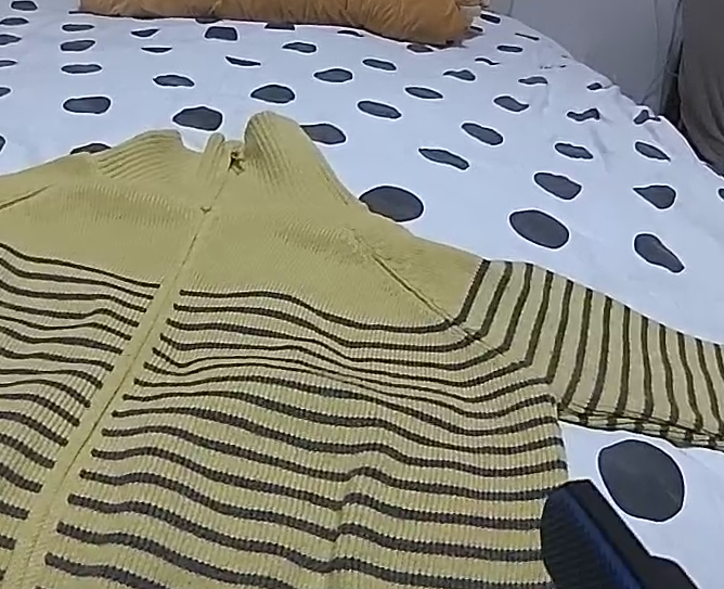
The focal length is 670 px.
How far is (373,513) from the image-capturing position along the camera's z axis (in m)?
0.290

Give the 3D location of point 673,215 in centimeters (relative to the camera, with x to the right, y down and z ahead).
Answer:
(36.3, -8.9, 70.7)

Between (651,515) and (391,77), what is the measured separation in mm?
849

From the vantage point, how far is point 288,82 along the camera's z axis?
0.905m

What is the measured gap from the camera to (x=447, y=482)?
1.031ft

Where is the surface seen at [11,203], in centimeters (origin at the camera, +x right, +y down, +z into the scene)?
(-26.8, -7.1, 45.9)

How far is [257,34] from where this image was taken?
1.135 m

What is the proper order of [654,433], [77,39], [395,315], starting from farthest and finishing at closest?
[77,39]
[395,315]
[654,433]

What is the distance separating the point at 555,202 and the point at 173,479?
530 millimetres

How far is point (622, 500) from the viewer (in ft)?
1.054

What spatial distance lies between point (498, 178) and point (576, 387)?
1.209 feet

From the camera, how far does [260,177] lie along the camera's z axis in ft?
1.851

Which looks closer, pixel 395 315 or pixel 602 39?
pixel 395 315

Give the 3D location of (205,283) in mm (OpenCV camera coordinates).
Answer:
(-105, -7, 438)

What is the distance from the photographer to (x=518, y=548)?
0.287 m

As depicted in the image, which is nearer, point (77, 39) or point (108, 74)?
point (108, 74)

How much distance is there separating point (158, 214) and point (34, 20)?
36.11 inches

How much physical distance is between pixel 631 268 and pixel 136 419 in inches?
18.22

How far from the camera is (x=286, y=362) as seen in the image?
371 millimetres

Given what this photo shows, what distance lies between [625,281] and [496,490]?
0.321 metres

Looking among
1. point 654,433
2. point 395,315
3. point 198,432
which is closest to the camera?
point 198,432

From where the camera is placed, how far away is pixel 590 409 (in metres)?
0.375

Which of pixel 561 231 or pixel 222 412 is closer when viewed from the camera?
pixel 222 412
